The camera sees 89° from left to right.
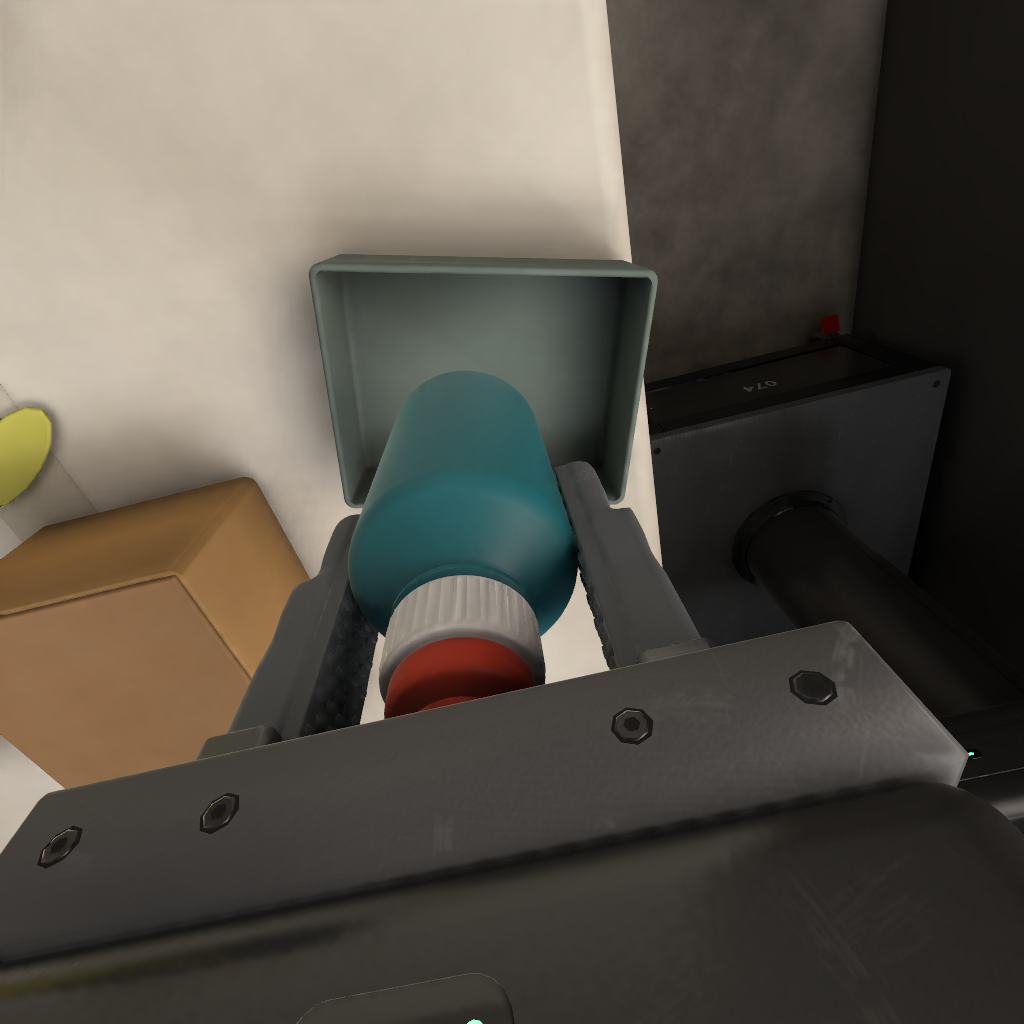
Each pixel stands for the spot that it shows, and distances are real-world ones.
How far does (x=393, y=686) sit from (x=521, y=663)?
0.069ft

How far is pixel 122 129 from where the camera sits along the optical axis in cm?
21.1

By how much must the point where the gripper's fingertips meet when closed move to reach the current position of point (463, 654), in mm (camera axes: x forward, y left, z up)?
(-72, -5, -21)

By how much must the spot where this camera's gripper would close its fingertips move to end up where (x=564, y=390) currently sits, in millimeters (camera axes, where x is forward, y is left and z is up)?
(123, -40, 66)

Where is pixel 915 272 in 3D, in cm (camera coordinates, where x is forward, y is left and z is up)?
(83.5, -64.9, 38.5)

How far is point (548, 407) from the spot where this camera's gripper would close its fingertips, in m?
0.14

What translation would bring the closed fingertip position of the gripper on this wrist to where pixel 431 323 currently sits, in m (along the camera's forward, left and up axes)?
(0.101, 0.027, 0.094)

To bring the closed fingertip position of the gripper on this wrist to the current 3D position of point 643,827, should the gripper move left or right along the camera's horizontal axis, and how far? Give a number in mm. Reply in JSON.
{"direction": "right", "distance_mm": 25}

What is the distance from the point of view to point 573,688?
2.60 inches

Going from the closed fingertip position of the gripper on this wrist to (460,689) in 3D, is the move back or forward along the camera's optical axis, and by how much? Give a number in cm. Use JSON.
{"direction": "back", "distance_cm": 7.3}

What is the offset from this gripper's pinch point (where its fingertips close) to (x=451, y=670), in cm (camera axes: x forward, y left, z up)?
(-7.4, -0.3, -2.3)

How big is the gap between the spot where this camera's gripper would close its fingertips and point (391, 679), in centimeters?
7.3

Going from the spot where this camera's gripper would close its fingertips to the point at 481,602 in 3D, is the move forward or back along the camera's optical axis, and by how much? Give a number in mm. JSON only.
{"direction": "back", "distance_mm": 63}

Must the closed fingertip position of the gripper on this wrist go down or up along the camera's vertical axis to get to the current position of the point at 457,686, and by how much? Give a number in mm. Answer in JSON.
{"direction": "down", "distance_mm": 26}

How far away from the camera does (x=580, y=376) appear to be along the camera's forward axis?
0.27 metres

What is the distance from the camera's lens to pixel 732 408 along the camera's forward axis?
81.1 centimetres

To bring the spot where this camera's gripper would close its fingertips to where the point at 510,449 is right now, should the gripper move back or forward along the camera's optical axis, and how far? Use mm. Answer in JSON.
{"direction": "back", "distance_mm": 28}

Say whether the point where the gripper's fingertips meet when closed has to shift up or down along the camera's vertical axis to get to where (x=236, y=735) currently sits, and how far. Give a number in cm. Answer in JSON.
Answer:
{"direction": "down", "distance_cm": 3.5}
